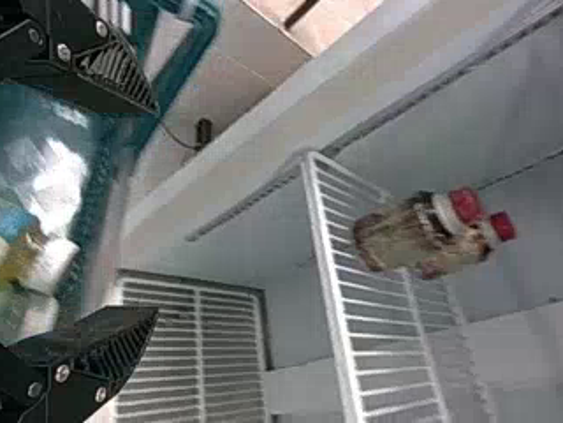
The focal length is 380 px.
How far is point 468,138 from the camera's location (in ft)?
1.55

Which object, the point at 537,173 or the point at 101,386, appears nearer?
the point at 101,386

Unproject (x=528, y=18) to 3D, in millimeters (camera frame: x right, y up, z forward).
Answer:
(213, 166, 321)

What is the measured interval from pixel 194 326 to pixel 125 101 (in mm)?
675

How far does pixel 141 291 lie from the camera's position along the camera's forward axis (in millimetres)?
714

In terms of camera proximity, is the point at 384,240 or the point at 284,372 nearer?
the point at 384,240

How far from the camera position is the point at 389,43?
331 mm

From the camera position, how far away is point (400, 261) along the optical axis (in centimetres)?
39.9

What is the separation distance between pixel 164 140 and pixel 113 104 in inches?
49.47

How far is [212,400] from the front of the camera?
0.74 m

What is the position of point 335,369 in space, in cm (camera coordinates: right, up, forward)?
(10.2, -29.9, 72.1)

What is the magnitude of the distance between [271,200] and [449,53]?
11.33 inches

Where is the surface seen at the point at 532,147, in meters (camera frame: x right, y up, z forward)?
(0.343, 0.088, 0.510)

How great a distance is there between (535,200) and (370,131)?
318mm

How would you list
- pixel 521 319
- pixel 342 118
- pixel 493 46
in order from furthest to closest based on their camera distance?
pixel 521 319, pixel 342 118, pixel 493 46

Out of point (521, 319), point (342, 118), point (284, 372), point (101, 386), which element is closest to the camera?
point (101, 386)

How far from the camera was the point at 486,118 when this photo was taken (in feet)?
1.44

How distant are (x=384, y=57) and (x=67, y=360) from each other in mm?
334

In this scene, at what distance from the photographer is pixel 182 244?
0.64m

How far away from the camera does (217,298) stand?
0.84 m

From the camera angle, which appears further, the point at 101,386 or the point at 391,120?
the point at 391,120

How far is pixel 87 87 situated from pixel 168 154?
4.101 ft

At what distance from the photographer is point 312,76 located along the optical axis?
14.81 inches
